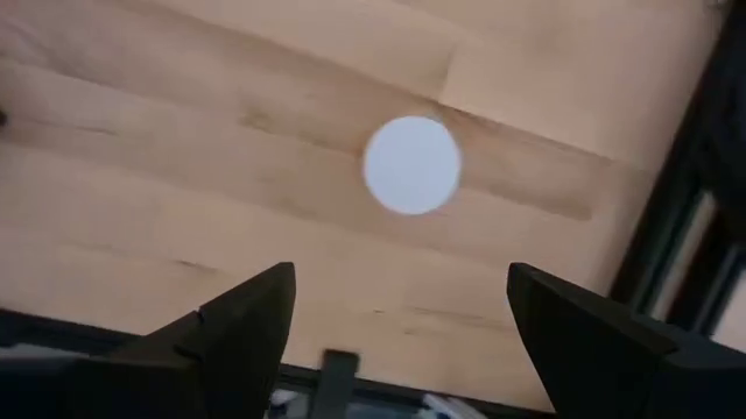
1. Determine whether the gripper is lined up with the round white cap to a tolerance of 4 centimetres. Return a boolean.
true
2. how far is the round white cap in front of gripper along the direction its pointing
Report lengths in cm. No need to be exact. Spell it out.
seven centimetres
